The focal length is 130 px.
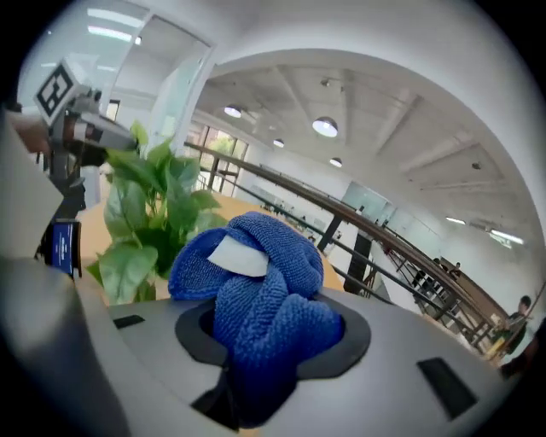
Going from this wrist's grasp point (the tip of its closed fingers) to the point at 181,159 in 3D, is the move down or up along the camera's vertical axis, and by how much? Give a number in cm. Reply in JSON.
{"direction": "up", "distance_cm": 15.7}

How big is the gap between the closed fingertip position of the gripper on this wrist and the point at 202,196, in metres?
0.203

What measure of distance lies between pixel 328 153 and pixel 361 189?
233.2 cm

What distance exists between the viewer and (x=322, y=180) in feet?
19.772

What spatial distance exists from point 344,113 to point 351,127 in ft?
3.639

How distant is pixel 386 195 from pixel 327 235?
6.263 m

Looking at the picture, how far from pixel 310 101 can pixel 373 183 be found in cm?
433.9

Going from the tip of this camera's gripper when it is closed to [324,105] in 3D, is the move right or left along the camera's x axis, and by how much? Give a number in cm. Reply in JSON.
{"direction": "right", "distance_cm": 160.6}

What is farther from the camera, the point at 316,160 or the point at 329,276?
the point at 316,160

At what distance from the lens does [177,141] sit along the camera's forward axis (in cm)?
133.8

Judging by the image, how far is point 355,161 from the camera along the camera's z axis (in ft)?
16.683

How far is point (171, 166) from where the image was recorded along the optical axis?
17.2 centimetres

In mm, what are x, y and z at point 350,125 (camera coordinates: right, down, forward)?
(2727, -3346, 3638)

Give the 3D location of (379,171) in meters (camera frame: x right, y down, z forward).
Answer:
(4.729, -2.164, 4.672)

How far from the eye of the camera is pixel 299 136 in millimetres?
5785

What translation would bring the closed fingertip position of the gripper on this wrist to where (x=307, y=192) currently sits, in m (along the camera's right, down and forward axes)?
(0.237, -0.237, 0.757)

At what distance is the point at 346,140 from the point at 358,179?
186.7 cm

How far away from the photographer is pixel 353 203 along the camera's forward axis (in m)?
5.800

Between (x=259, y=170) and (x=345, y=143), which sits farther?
(x=345, y=143)

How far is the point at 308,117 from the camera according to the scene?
159.84 inches

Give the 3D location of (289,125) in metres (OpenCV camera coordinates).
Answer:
(0.718, -4.358, 5.183)

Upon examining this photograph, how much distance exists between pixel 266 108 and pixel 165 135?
449.8 centimetres

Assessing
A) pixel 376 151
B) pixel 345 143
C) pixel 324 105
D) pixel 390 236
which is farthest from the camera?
pixel 345 143

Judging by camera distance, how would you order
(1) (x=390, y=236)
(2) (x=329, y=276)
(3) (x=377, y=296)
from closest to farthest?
(2) (x=329, y=276) < (1) (x=390, y=236) < (3) (x=377, y=296)

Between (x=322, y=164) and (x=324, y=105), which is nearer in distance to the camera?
(x=324, y=105)

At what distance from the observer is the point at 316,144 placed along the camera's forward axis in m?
5.629

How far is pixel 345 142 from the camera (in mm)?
4973
